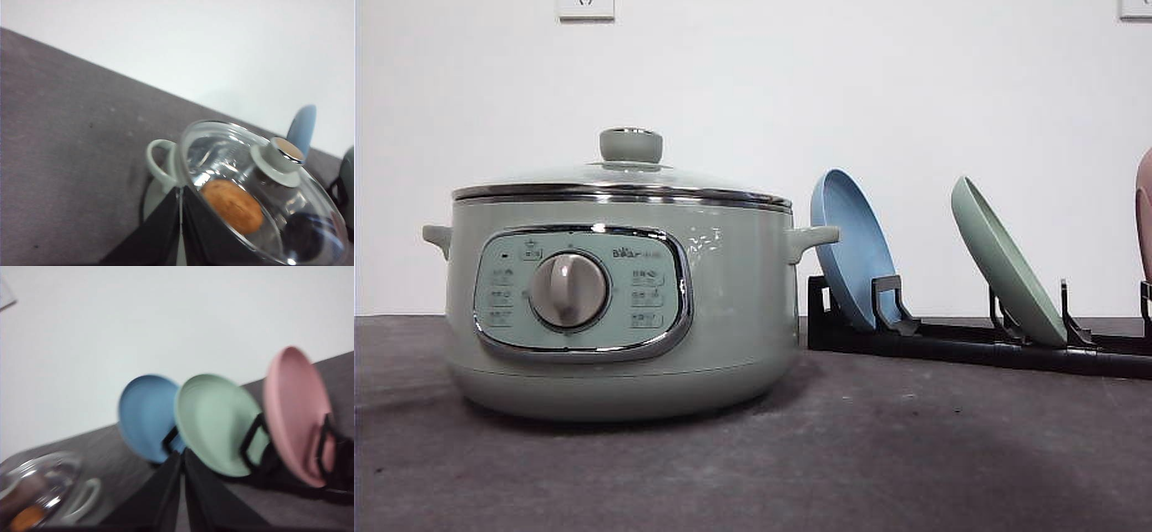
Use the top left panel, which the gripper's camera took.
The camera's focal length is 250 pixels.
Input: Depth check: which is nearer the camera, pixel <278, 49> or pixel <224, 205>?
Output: pixel <224, 205>
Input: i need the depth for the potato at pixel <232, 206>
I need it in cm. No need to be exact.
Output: 34 centimetres
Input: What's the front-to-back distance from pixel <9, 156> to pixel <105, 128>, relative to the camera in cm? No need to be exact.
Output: 14 centimetres
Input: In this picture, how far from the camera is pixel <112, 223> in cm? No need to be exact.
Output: 35 centimetres
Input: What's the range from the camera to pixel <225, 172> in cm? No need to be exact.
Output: 44 centimetres
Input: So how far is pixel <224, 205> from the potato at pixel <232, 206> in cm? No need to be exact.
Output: 1 centimetre
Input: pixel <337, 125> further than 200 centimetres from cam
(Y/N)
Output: N
